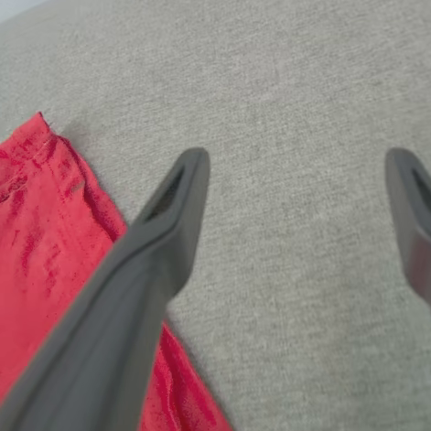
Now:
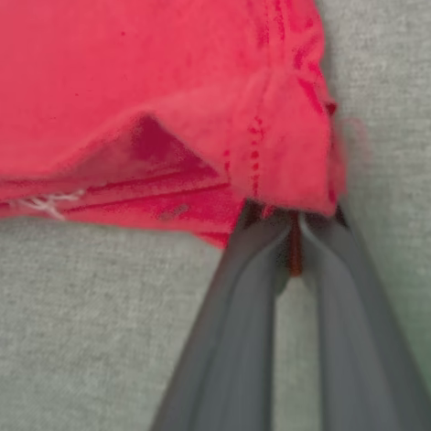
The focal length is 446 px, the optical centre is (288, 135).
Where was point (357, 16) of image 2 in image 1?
[241, 301]
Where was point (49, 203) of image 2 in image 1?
out of view
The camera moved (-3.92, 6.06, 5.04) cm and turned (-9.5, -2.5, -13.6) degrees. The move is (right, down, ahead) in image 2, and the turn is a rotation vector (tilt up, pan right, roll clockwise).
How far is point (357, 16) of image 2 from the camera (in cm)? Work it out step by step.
Same point in image 1: (241, 301)
Lens distortion: small
Corrected for the turn = (241, 301) rotated by (9.5, 2.5, 13.6) degrees = (235, 209)
Parallax in y = 209 - 16 = 193 px
Pixels from centre = 209 - 135 = 74 px
Depth = (focal length * move down - pixels from centre * move ahead) / parallax = (446 * 6.06 - 74 * 5.04) / 193 = (2702.76 - 372.96) / 193 = 2329.8 / 193 = 12.1 cm
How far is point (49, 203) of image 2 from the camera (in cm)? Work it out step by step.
Same point in image 1: out of view, so can't triangulate
Depth by eye: about 12.3 cm
